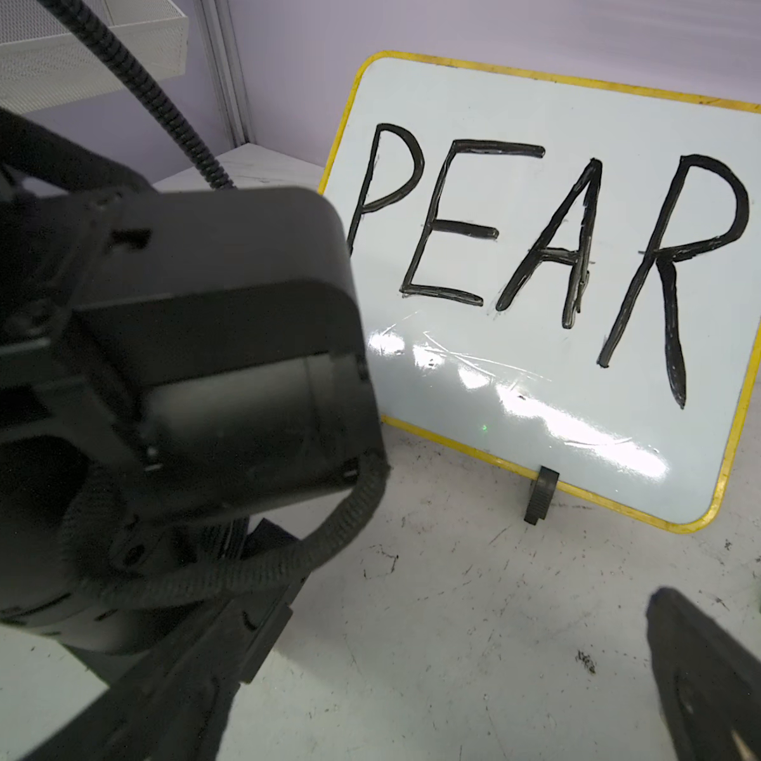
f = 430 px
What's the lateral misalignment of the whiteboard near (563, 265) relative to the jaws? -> The side-to-side move that centers the gripper on the whiteboard near (563, 265) is 0.089 metres right.
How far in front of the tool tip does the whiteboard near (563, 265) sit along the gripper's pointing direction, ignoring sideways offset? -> Depth-wise, along the approach, the whiteboard near (563, 265) lies in front of the fingers by 0.252 metres.
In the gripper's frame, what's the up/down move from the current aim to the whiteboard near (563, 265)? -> In the gripper's frame, the whiteboard near (563, 265)'s up/down displacement from the approach line is 0.013 metres up.
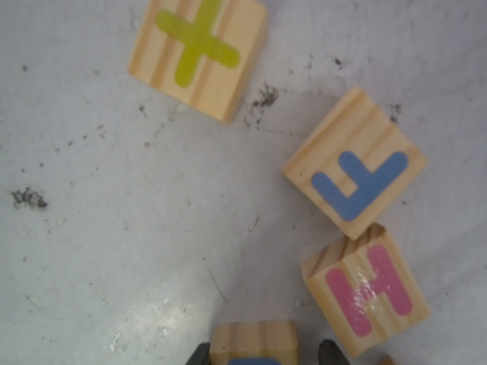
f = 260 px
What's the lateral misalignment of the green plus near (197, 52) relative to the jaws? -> The side-to-side move that centers the gripper on the green plus near (197, 52) is 0.019 metres left.
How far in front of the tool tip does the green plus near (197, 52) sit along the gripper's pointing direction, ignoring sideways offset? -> Depth-wise, along the approach, the green plus near (197, 52) lies in front of the fingers by 0.016 metres.
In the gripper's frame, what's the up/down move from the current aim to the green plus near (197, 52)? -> In the gripper's frame, the green plus near (197, 52)'s up/down displacement from the approach line is 0.092 metres up.
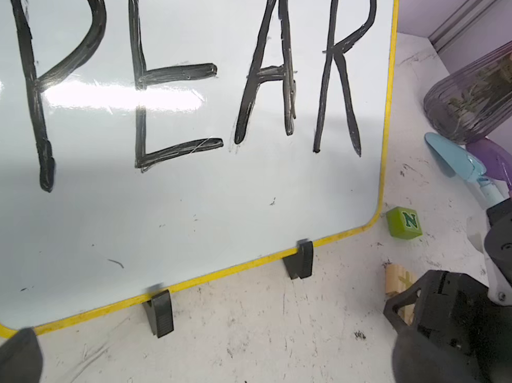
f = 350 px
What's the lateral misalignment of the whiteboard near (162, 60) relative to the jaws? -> The side-to-side move that centers the gripper on the whiteboard near (162, 60) is 0.039 metres left.
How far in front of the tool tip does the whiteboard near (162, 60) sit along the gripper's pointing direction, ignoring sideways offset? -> Depth-wise, along the approach, the whiteboard near (162, 60) lies in front of the fingers by 0.172 metres.
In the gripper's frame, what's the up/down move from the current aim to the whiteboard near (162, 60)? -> In the gripper's frame, the whiteboard near (162, 60)'s up/down displacement from the approach line is 0.033 metres up.
